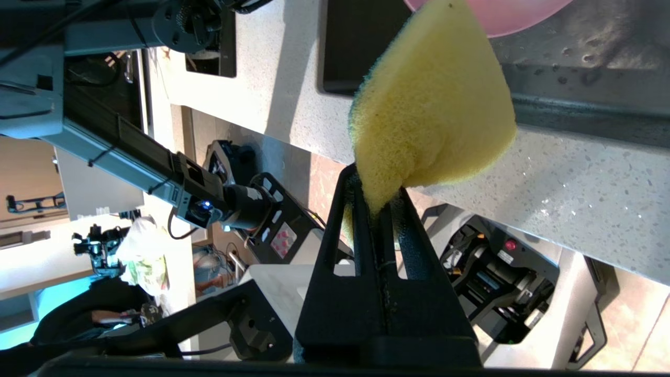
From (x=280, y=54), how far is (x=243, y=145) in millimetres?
2156

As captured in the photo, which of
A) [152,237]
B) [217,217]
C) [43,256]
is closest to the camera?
[217,217]

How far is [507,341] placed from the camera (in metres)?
1.043

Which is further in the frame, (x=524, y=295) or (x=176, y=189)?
(x=524, y=295)

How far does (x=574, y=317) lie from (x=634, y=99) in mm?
703

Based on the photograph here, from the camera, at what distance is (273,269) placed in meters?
0.408

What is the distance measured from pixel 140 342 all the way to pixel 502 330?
114.4 centimetres

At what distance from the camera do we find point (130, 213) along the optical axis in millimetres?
1951

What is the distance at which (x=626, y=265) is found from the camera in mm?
279

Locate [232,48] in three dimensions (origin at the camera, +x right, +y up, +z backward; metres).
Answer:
(-0.228, 0.307, -0.735)

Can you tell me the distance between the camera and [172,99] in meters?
1.116

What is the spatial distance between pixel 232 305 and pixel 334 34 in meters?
0.430

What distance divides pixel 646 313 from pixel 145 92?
5.878 ft

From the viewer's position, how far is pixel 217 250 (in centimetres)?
352.5

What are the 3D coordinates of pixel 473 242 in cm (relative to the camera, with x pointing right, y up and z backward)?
(44.8, -17.3, -109.5)

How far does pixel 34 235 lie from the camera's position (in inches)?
109.61

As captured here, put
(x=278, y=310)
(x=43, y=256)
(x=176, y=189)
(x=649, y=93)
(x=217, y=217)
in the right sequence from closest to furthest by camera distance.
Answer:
(x=278, y=310)
(x=649, y=93)
(x=176, y=189)
(x=217, y=217)
(x=43, y=256)

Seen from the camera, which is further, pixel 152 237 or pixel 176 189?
pixel 152 237

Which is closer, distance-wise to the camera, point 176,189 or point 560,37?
point 560,37

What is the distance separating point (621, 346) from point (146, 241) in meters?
1.868

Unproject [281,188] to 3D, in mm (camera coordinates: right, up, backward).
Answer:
(-115, 2, -707)

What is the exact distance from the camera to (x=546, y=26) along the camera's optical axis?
46.7 centimetres

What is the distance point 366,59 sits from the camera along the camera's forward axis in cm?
59.5
